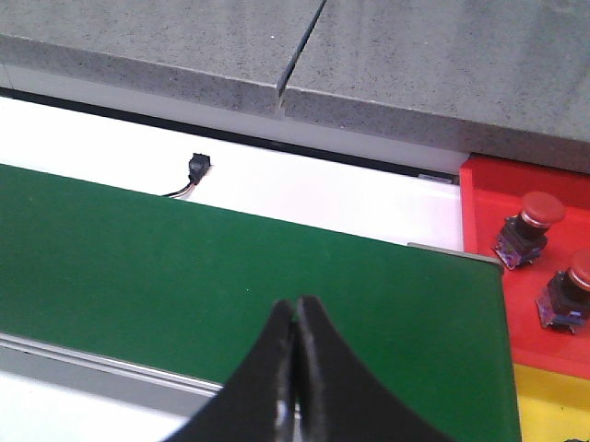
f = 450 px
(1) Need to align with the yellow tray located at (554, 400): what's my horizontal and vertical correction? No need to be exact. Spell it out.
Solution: eight inches right, then eight inches down
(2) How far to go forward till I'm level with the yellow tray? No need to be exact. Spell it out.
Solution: eight inches
